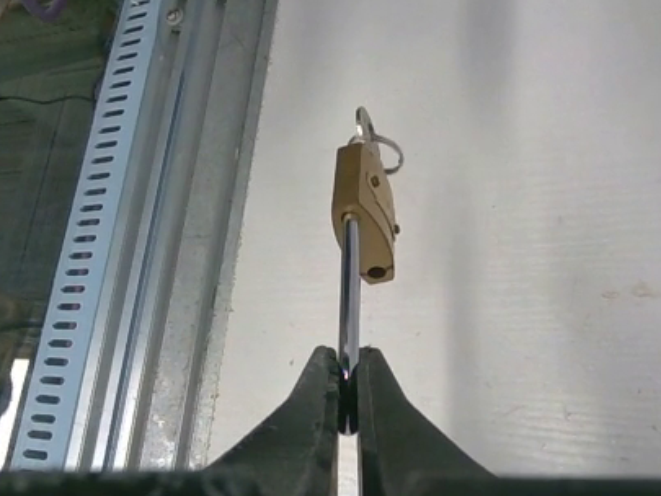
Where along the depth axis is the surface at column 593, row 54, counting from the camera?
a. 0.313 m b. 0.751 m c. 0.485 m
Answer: a
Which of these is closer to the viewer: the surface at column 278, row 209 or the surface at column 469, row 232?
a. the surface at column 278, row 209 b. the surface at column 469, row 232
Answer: b
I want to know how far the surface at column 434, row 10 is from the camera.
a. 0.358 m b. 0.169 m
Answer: a
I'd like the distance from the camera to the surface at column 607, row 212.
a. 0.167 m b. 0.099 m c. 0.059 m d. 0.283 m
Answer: d
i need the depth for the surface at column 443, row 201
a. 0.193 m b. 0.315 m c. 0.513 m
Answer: b
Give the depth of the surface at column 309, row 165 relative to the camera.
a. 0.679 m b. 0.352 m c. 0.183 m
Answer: b
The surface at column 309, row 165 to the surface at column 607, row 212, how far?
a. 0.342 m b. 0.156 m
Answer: b
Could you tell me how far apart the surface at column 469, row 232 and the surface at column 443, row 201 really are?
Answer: 0.022 m
